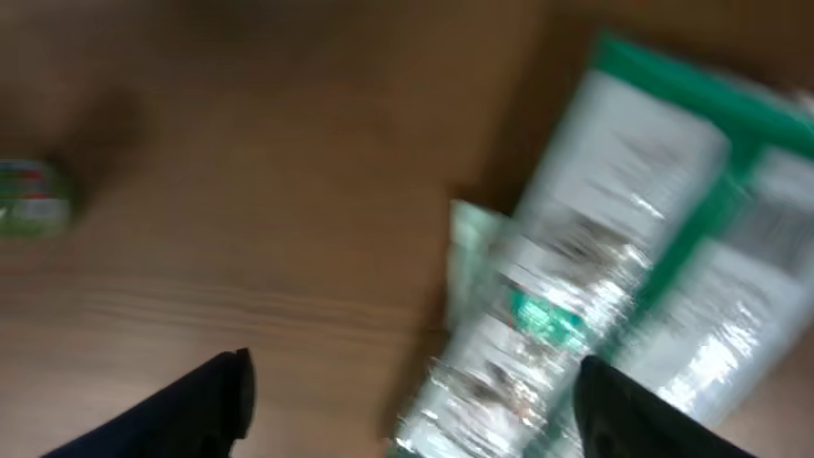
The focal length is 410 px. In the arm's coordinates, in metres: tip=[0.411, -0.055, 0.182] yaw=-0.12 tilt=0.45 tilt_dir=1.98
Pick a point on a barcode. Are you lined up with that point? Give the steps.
Barcode: at (770, 235)
Where the gripper would land: (469, 272)
Gap right in the image ≈ 0.139 m
Gap up in the image ≈ 0.029 m
Image right, in the arm's axes = (cos(yaw), sin(yaw)) = (cos(-0.12), sin(-0.12)) = (0.993, -0.120)
Image up, in the arm's axes = (-sin(yaw), cos(yaw)) = (0.120, 0.993)
Move = gap right · image right + gap up · image up = 0.139 · (0.993, -0.120) + 0.029 · (0.120, 0.993) = (0.142, 0.012) m
New position = tip + move = (0.411, -0.055) + (0.142, 0.012) = (0.553, -0.043) m
Length of the move = √(0.142² + 0.012²) = 0.143 m
Lined up (within 0.02 m)? 0.143 ≥ 0.02, so no
